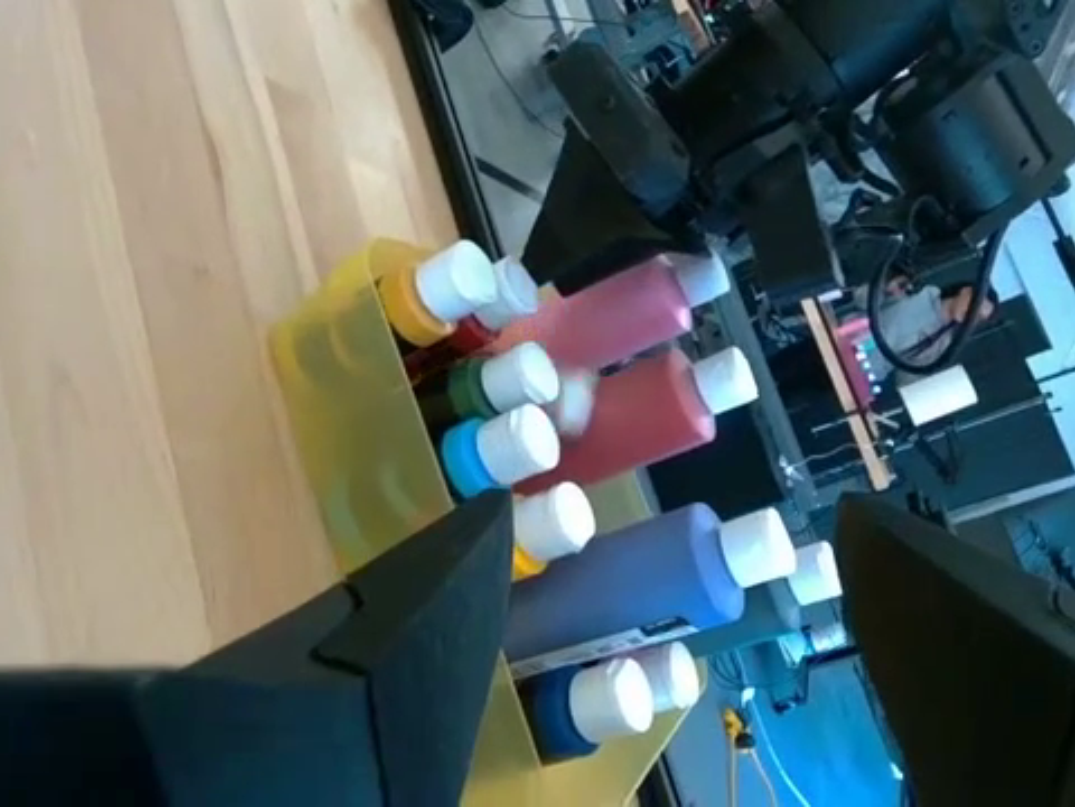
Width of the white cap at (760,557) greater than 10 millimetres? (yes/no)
yes
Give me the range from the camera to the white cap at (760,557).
I'd say 28.5 centimetres.
